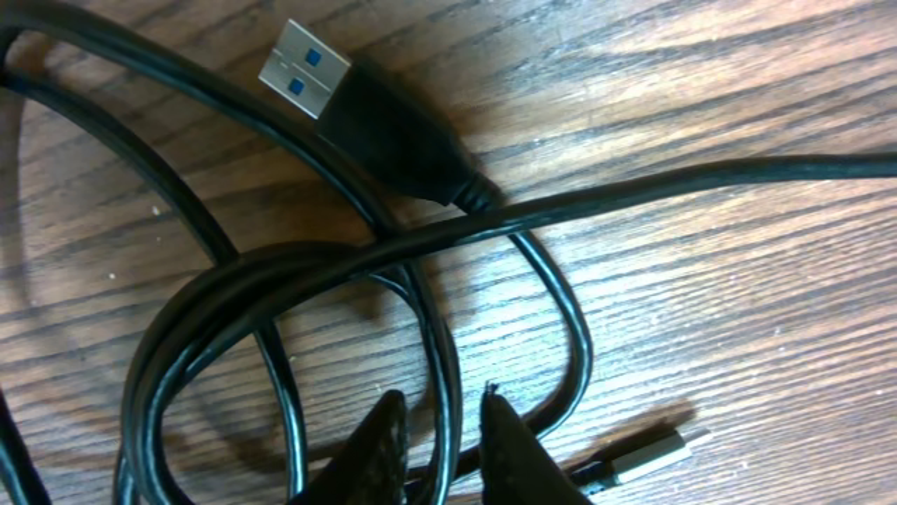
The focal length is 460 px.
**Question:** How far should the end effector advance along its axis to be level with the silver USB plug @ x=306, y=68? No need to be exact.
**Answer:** Moving straight along its axis, the tool tip reaches the level of the silver USB plug @ x=306, y=68 after 2 cm.

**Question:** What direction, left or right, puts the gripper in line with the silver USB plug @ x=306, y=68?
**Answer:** To center on the silver USB plug @ x=306, y=68, the arm must translate left.

